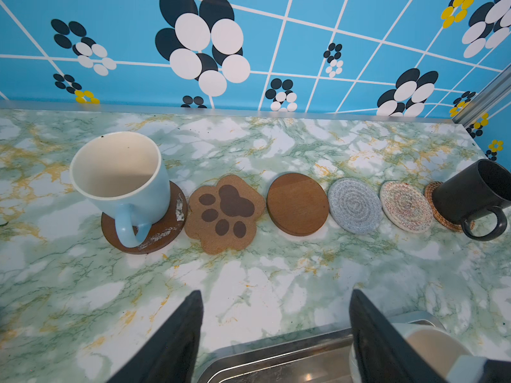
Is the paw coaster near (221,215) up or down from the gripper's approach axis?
Down.
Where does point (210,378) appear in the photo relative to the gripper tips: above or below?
Below.
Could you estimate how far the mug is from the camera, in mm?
Around 283 mm.
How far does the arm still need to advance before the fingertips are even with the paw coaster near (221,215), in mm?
Around 220 mm.
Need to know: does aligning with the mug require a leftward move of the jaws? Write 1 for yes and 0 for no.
1
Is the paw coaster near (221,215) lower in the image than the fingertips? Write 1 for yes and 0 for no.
0.
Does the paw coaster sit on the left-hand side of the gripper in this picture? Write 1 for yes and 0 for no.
1
